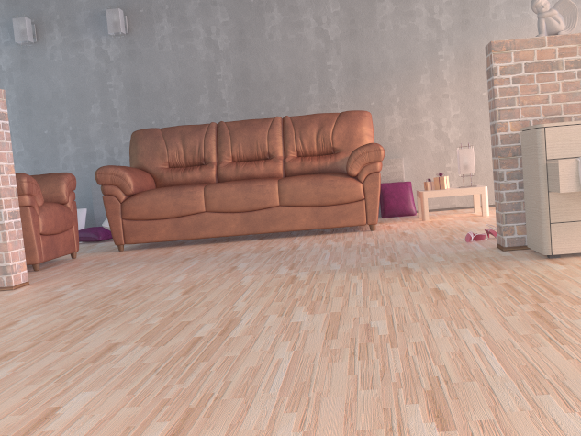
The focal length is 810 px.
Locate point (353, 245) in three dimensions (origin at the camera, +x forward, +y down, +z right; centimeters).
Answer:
(510, 17, 40)

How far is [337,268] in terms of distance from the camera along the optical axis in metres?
4.01

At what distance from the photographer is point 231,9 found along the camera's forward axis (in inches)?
307

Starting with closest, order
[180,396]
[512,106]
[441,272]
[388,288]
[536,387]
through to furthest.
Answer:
1. [536,387]
2. [180,396]
3. [388,288]
4. [441,272]
5. [512,106]

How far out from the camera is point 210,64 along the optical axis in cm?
784

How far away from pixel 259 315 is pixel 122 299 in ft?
3.13

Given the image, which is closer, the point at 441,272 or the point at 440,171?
the point at 441,272

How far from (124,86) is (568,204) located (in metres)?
5.30

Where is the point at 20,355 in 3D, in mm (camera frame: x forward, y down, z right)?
(2555, 427, -834)

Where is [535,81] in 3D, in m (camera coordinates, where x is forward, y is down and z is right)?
(4.04, -0.68, 1.22)

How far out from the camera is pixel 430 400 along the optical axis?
1.66 metres

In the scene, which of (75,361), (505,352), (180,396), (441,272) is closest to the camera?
(180,396)

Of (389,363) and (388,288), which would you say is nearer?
(389,363)

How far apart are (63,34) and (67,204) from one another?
270cm

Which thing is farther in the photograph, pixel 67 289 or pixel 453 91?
pixel 453 91

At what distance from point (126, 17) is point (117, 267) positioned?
3601 millimetres

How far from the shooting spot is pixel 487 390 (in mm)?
1691

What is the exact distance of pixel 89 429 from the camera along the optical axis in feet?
5.58

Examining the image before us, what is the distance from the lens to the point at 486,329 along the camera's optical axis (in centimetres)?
230

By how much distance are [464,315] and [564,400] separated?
958mm

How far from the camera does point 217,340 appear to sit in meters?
2.49

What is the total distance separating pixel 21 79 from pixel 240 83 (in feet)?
6.93

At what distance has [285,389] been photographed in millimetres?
1857
